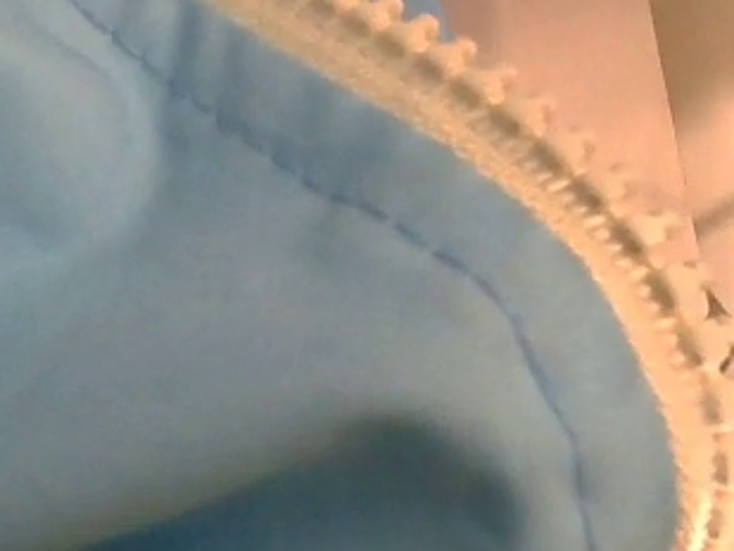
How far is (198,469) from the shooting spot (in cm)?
6.6

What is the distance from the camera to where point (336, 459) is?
6.7cm

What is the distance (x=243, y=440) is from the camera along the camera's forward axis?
0.067 meters

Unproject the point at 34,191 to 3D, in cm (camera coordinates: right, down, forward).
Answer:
(-2.8, -0.7, 7.5)

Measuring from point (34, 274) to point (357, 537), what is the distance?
32 millimetres

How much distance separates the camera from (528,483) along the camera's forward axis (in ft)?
0.209

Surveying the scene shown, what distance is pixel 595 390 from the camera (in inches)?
2.74

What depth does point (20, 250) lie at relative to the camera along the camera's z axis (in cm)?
7.3

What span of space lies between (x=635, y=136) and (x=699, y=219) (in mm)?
159

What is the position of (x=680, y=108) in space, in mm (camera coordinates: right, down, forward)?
(211, -114, 658)

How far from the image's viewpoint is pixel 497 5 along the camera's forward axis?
404 millimetres

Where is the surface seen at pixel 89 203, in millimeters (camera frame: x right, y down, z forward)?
(-23, -6, 75)

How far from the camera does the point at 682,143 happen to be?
2.182 ft

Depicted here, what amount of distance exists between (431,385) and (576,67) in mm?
435

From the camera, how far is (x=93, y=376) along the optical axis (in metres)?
0.067

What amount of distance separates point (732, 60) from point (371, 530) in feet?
2.082
